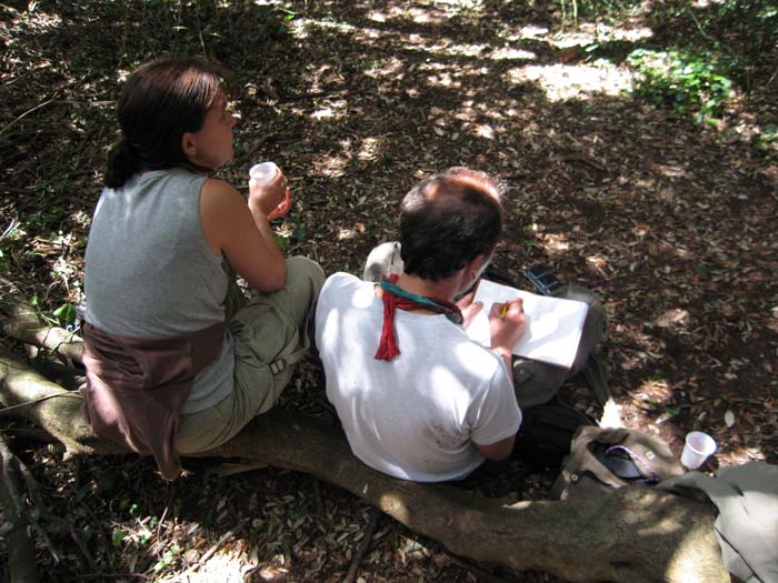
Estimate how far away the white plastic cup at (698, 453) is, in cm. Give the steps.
Opposite edges: (697, 431), (697, 469)
Actual span: about 17.6 cm
Span in the image = 469 - 431 = 38 px
Focal length: about 570 px
Depth = focal length * actual span / span in the image = 570 * 17.6 / 38 = 264.0 cm
